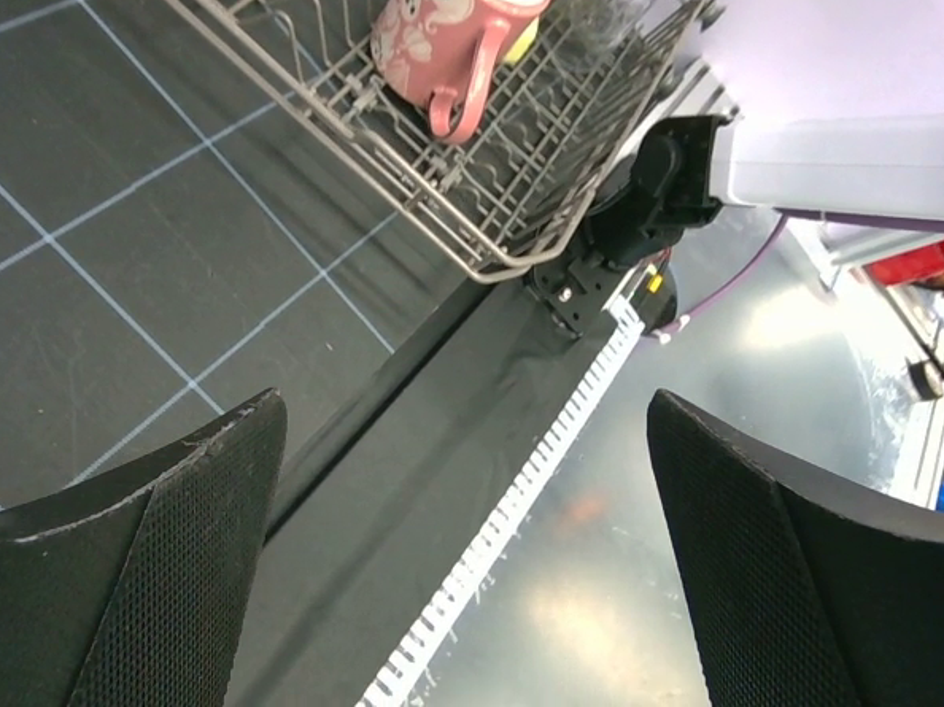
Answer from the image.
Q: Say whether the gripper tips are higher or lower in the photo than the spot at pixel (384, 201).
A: lower
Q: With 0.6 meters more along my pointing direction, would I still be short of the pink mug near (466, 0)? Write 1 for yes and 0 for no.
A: 0
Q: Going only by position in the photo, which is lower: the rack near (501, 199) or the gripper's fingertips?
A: the gripper's fingertips
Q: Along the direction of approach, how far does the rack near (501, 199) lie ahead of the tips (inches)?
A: 12.2 inches
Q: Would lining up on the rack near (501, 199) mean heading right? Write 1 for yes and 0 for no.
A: 1
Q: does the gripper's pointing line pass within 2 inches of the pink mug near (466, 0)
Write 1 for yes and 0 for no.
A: 1
